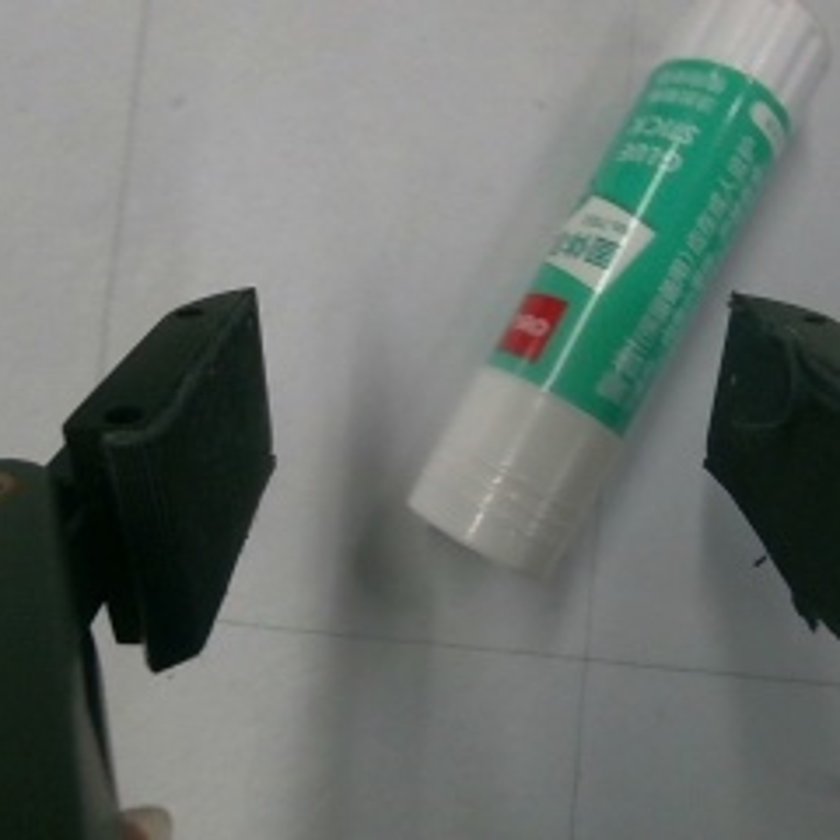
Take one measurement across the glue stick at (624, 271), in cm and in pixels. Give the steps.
Actual size: about 2.5 cm
Edge pixels: (557, 235), (695, 310)
Apparent size = sqrt((695 - 557)^2 + (310 - 235)^2) = 157 px
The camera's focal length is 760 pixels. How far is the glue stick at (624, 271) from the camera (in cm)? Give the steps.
Depth = focal length * actual size / apparent size = 760 * 2.5 / 157 = 12.1 cm
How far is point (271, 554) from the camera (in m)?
0.14
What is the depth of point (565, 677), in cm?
13.4
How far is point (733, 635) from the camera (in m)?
0.13
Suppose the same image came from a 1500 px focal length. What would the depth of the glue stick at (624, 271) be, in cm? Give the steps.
Depth = focal length * actual size / apparent size = 1500 * 2.5 / 157 = 23.9 cm
